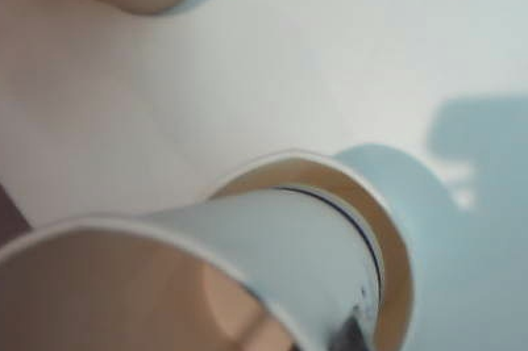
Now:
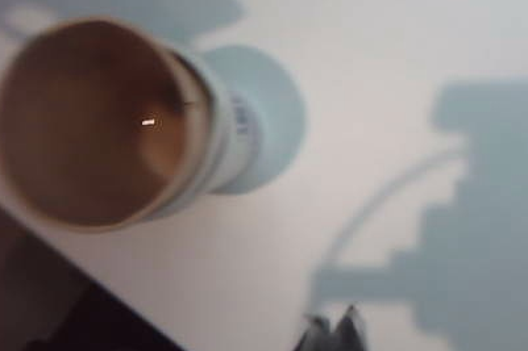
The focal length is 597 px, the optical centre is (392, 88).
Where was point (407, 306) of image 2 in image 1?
out of view
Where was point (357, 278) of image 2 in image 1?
out of view
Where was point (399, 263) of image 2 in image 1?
out of view
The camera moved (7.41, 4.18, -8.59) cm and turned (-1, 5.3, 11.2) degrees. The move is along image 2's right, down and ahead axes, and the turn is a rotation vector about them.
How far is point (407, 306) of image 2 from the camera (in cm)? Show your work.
In image 1: out of view, so can't triangulate
Depth: about 31.8 cm
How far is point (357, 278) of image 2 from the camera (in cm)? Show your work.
In image 1: out of view, so can't triangulate
Depth: about 32.1 cm
